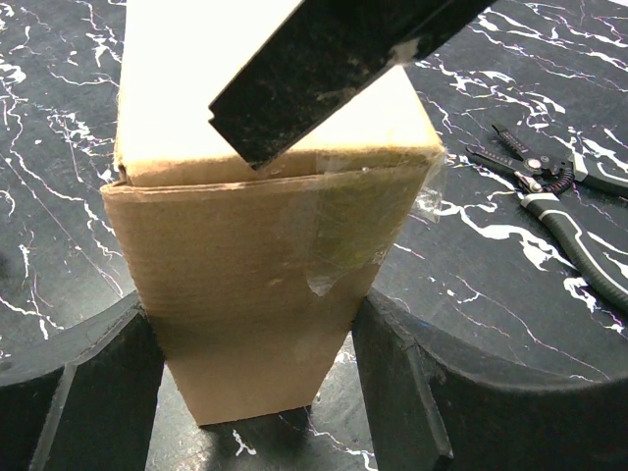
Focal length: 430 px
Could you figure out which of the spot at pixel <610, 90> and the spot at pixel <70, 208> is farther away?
the spot at pixel <610, 90>
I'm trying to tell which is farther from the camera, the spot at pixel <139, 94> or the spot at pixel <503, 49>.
the spot at pixel <503, 49>
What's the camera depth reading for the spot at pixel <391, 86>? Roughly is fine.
0.09 m
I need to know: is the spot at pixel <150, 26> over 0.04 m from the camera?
yes
